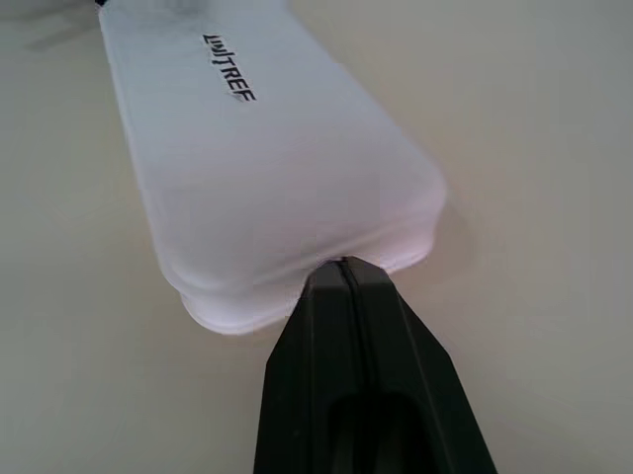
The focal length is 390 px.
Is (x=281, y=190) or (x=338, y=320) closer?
(x=338, y=320)

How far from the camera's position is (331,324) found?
0.065 metres

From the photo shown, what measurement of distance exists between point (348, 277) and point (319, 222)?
0.022 metres

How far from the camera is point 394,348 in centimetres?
6.1

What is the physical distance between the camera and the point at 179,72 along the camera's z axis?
0.421 feet

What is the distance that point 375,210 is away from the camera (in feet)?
0.319

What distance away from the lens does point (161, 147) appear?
0.354 feet

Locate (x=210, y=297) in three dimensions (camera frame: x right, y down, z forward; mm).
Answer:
(-23, 14, 88)

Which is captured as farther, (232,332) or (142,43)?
(142,43)

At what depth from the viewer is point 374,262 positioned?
0.103 m

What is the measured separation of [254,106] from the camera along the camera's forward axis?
0.390ft

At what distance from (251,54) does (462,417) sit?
0.419 feet

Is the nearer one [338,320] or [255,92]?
[338,320]

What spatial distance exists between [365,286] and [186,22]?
0.442 feet

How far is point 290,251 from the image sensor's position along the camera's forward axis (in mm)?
90

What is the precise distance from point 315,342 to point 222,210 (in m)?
0.046

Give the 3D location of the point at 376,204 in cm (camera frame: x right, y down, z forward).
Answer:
(1.6, -0.8, 9.8)

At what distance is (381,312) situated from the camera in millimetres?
67

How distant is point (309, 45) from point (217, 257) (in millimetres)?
94

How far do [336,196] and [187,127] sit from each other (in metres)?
0.049

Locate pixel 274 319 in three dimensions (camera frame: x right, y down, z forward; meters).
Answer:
(-0.009, 0.021, 0.099)

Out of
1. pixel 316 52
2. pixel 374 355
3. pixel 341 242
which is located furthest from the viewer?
pixel 316 52

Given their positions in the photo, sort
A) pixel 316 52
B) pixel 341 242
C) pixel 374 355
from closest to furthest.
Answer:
pixel 374 355 → pixel 341 242 → pixel 316 52
